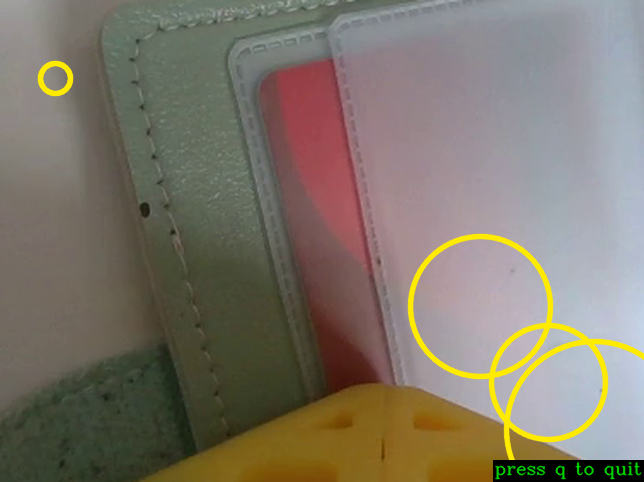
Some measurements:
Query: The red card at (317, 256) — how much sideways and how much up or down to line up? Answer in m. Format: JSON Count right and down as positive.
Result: {"right_m": -0.009, "down_m": -0.024}
